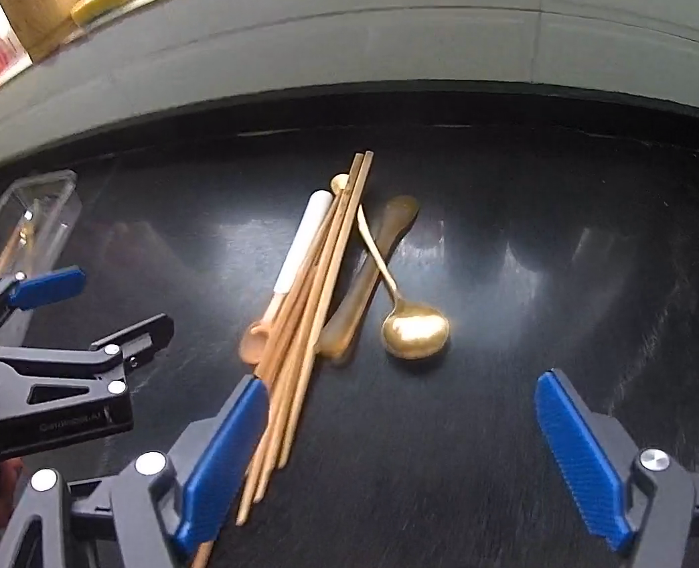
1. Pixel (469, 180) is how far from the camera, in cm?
approximately 31.3 cm
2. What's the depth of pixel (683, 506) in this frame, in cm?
approximately 4.8 cm
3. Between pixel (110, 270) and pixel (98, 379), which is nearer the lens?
pixel (98, 379)
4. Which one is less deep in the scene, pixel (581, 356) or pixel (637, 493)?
pixel (637, 493)
